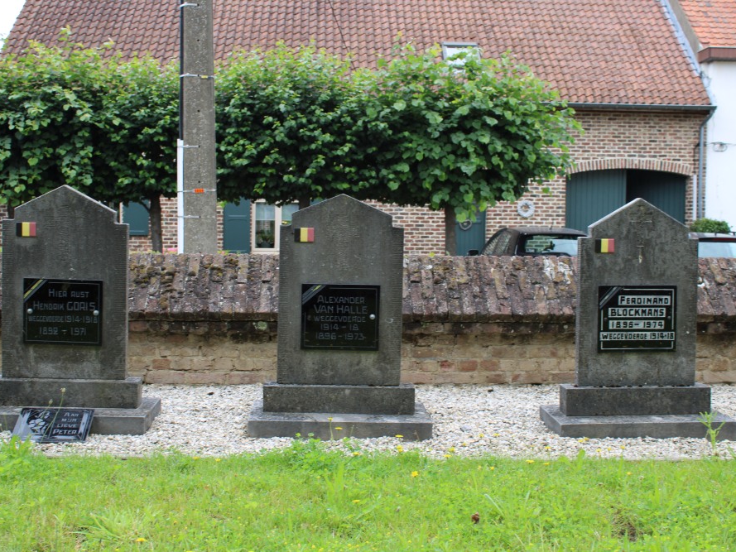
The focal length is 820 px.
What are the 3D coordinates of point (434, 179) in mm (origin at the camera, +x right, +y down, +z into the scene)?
(899, -1314, 11116)

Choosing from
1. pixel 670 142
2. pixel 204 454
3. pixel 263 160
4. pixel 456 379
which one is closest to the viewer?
pixel 204 454

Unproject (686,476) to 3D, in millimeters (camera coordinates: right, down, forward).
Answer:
(1645, 1034, 4237)

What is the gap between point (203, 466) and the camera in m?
4.42

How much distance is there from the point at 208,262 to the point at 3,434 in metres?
2.34

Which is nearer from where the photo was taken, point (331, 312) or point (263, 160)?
point (331, 312)

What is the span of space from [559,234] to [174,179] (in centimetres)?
538

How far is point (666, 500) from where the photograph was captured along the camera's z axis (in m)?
3.77

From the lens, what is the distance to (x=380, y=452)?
4.76 metres

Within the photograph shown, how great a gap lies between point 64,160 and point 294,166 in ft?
10.1

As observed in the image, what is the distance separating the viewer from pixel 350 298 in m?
5.67

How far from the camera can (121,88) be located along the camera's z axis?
1145 cm

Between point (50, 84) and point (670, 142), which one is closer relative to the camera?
point (50, 84)

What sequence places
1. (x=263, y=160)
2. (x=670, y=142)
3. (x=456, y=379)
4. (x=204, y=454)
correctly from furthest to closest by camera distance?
(x=670, y=142) > (x=263, y=160) > (x=456, y=379) > (x=204, y=454)

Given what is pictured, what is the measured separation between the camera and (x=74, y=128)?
1107 centimetres

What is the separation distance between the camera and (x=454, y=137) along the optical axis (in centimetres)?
1090

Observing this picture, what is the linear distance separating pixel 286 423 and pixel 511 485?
1.82 m

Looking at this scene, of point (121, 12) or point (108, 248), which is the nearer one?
point (108, 248)

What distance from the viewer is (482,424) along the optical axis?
18.7ft

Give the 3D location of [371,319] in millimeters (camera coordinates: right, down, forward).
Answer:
(23, 298, 5668)

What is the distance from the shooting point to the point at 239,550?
322 cm

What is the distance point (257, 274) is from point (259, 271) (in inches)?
1.1

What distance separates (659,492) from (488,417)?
2.21m
